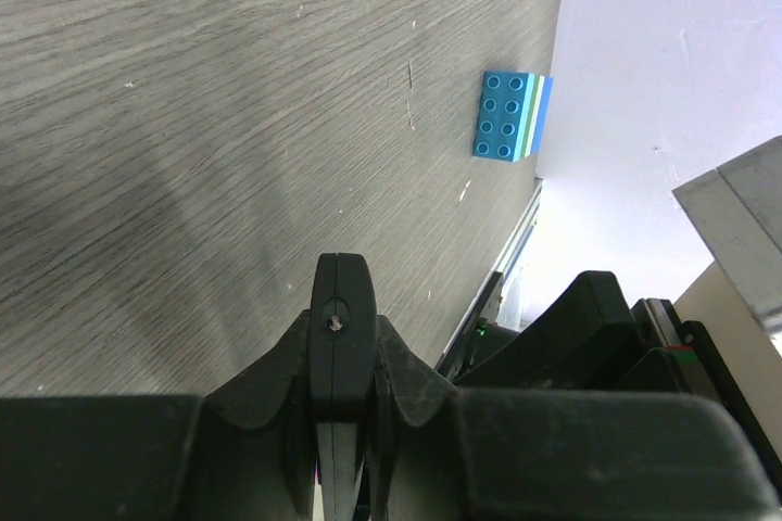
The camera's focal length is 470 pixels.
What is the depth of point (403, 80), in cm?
23.9
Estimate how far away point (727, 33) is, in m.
0.474
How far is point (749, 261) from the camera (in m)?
0.087
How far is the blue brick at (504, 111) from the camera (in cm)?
33.5
